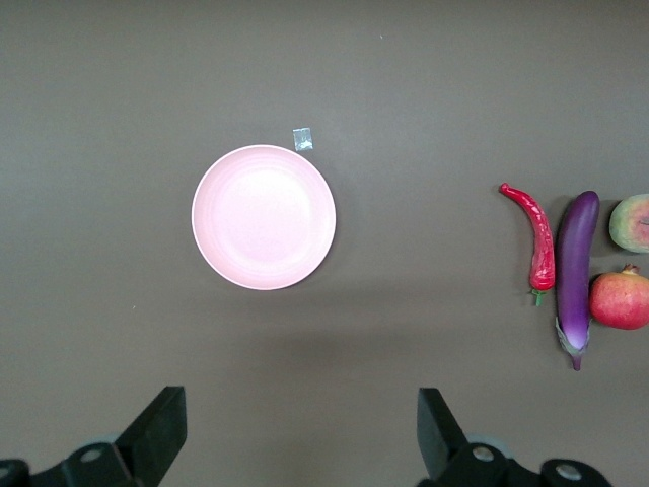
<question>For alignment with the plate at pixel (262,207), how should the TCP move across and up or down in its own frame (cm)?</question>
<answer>left by 8.2 centimeters / up by 8.4 centimeters</answer>
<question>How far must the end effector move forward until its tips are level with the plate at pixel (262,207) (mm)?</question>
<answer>396 millimeters</answer>
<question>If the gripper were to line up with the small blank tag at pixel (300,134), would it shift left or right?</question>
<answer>left</answer>
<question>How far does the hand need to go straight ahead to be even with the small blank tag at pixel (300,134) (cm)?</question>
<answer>39.9 centimeters</answer>
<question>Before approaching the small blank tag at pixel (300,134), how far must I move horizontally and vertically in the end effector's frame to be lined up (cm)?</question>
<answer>left by 2.8 centimeters / up by 18.5 centimeters</answer>
